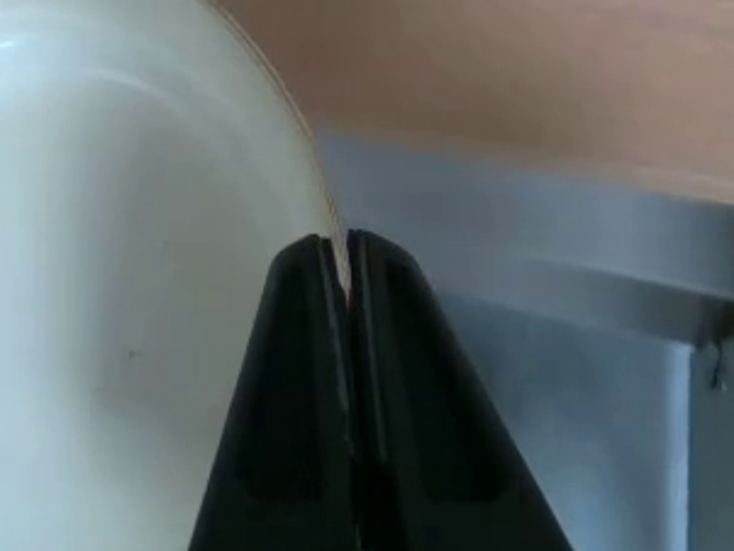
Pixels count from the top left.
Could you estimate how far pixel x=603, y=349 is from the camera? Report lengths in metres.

Around 0.950 metres.

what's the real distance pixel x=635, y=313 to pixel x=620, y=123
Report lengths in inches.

Around 26.1 inches.

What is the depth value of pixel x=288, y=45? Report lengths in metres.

Around 0.228 metres.

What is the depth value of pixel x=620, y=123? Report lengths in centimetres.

Around 20.9 centimetres.

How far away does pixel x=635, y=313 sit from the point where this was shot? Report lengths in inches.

Around 32.9 inches.

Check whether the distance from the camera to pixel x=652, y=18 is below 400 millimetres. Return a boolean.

True

